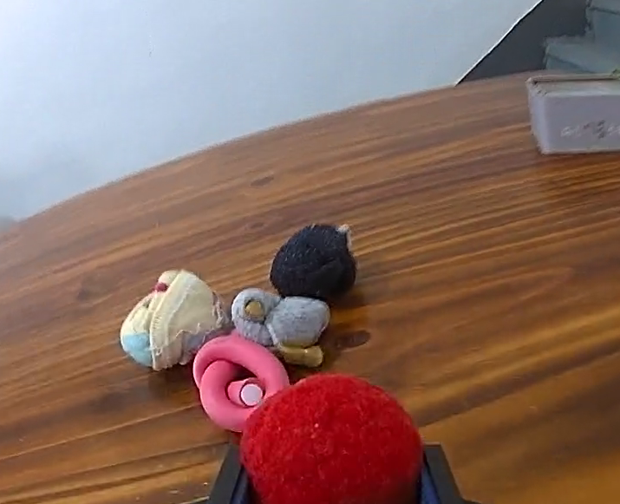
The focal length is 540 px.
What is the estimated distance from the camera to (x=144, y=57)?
1779 millimetres

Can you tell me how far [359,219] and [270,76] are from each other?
153.1 cm

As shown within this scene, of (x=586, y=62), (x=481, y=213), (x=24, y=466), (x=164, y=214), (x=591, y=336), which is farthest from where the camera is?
(x=586, y=62)

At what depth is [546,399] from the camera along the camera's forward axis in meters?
0.228

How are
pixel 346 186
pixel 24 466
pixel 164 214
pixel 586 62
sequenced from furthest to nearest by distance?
pixel 586 62
pixel 164 214
pixel 346 186
pixel 24 466

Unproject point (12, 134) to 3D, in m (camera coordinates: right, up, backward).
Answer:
(-1.183, 0.506, -1.864)

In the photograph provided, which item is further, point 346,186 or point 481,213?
point 346,186

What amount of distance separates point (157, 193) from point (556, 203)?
46.7 centimetres

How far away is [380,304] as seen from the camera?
32.9cm

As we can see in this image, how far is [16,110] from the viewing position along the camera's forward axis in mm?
1826

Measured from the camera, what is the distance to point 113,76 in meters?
1.803

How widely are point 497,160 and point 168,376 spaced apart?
352 mm

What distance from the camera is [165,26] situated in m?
1.729

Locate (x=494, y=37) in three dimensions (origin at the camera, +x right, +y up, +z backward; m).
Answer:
(0.663, 0.809, -1.774)

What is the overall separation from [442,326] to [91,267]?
37.0 cm

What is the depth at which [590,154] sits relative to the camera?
45.3 centimetres

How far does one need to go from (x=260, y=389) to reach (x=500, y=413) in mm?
119

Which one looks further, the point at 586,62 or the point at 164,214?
the point at 586,62

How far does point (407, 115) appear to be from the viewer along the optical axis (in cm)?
66.1

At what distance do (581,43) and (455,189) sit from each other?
1.669 meters

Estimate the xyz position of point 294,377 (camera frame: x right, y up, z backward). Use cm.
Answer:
(-0.9, -6.8, -28.3)

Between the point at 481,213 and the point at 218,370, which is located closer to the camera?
the point at 218,370

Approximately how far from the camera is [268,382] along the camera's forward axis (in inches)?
10.31
